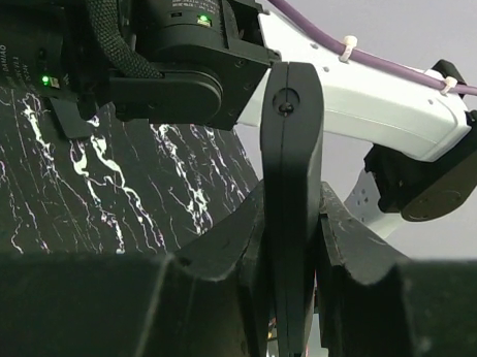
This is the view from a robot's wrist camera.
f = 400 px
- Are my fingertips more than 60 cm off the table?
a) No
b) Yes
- a
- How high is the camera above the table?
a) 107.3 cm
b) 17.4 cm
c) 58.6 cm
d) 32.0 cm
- d
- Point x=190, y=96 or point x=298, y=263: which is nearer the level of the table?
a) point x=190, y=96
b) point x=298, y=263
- a
